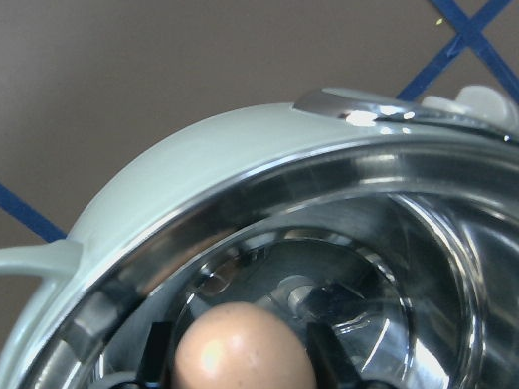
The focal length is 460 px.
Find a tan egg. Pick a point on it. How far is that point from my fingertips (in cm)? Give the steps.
Where the fingertips would meet: pixel (239, 349), depth ≈ 16.0 cm
Tan egg: pixel (242, 369), depth ≈ 12.9 cm
Forward = object depth − fingertip depth = 12.9 − 16.0 = -3.1 cm
Right of the fingertips ≈ -0.1 cm
Down from the fingertips ≈ -0.6 cm
Total distance = √(forward² + right² + down²) = √((-3.1)² + (-0.1)² + (-0.6)²) = 3.2 cm
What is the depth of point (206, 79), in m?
0.242
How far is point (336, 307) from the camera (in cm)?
24.0
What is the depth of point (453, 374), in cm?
23.0
